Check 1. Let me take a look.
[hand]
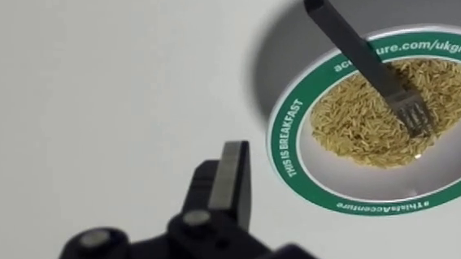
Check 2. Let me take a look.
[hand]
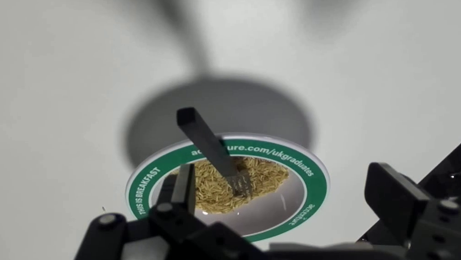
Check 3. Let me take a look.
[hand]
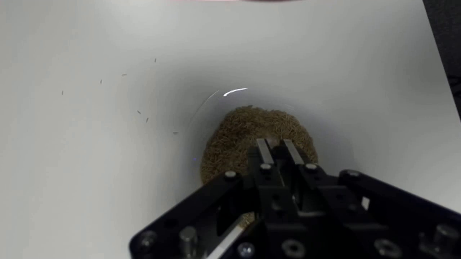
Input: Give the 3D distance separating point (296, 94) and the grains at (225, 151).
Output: Roughly 138 millimetres.
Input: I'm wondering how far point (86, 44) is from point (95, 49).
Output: Roughly 19 millimetres.
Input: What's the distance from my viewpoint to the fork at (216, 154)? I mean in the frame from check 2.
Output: Roughly 185 millimetres.
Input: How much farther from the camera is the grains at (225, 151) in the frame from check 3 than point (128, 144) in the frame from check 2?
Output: 63 millimetres.
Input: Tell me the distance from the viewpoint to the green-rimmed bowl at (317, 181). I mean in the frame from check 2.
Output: Roughly 246 millimetres.
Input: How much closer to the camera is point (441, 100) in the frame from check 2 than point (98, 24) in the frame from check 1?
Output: 80 millimetres.
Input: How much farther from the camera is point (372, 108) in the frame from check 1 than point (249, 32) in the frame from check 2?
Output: 159 millimetres.
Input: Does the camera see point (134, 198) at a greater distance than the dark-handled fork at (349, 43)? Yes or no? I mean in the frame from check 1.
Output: Yes.
